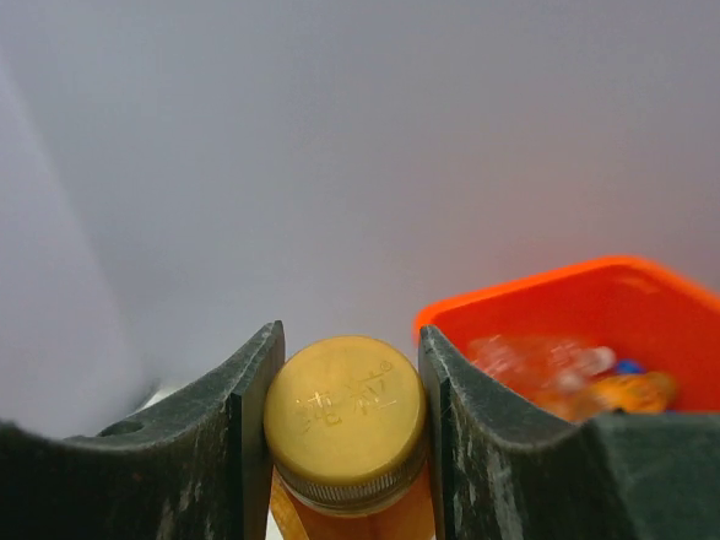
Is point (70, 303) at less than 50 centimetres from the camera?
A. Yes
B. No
B. No
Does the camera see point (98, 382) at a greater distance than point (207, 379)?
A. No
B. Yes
B. Yes
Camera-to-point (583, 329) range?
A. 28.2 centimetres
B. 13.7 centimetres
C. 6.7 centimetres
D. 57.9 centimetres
D. 57.9 centimetres
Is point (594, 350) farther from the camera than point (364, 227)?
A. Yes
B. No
B. No
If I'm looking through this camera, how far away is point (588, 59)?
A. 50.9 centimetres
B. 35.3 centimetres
A. 50.9 centimetres
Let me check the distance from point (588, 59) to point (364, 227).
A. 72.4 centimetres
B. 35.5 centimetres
B. 35.5 centimetres
